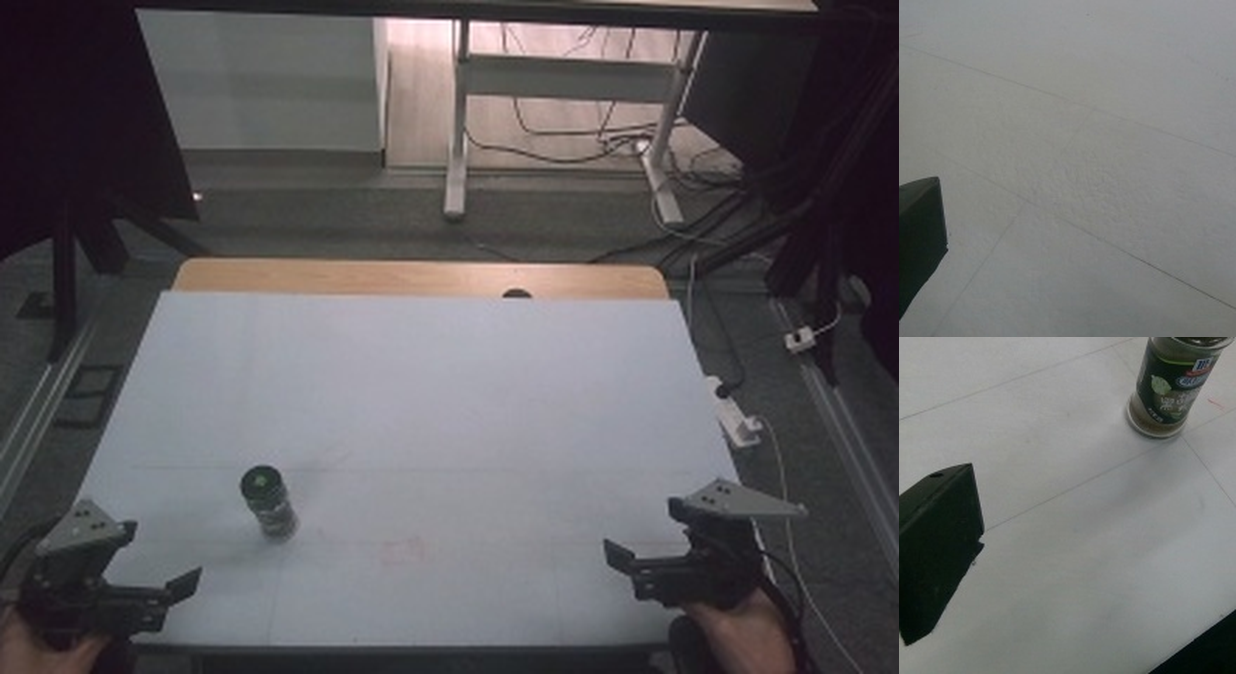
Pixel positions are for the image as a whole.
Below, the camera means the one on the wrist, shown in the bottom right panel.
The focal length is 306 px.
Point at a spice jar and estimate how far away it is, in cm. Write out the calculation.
Location: (1174, 385)
Endpoints: (1142, 360), (1199, 392)
Apparent span = √((1199 − 1142)² + (392 − 360)²) = 65 px
Physical span ≈ 3.5 cm
Depth = focal length × physical span / apparent span = 306 × 3.5 / 65 = 16.5 cm
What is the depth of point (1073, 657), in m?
0.15
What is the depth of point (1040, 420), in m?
0.20
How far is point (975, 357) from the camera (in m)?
0.22
